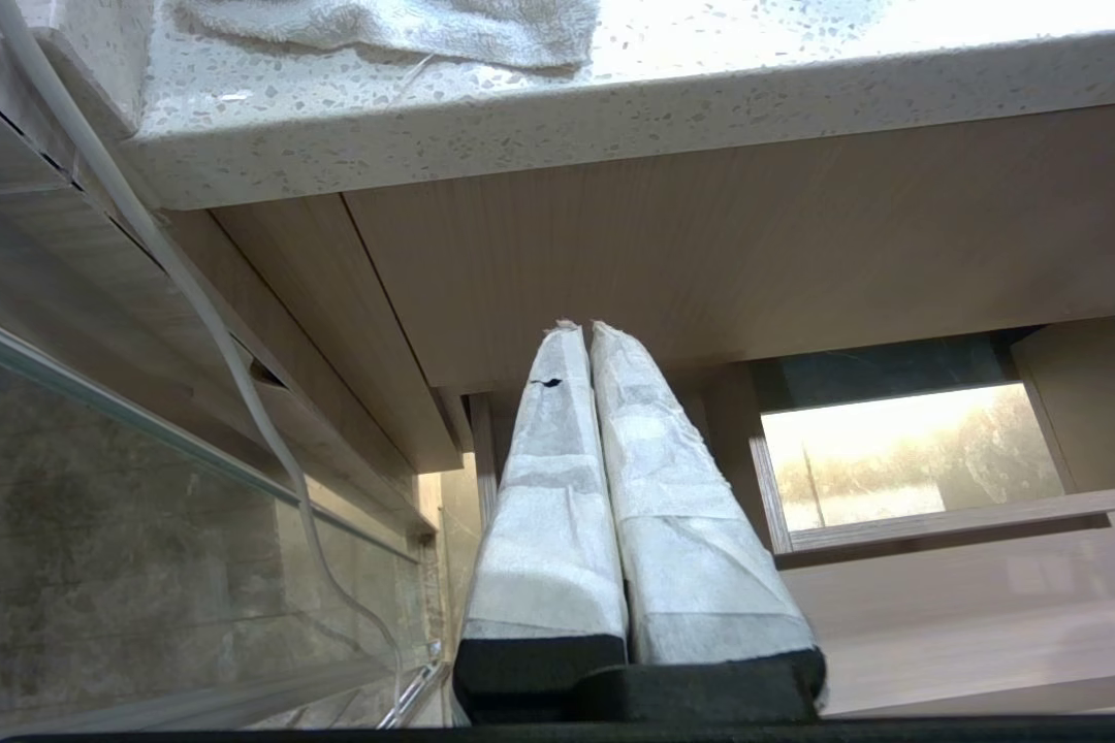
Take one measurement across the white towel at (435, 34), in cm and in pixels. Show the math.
Real span ~ 12.1 cm
Edge pixels: (228, 34), (592, 34)
Span in pixels = 592 - 228 = 364 px
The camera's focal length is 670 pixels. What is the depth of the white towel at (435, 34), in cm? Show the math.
Distance from the camera = focal length * real span / span in pixels = 670 * 12.1 / 364 = 22.3 cm
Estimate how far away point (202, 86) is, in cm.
21.9
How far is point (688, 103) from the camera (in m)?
0.229
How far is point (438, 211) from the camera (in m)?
0.307
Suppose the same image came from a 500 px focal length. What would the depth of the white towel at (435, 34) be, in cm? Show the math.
Distance from the camera = focal length * real span / span in pixels = 500 * 12.1 / 364 = 16.6 cm
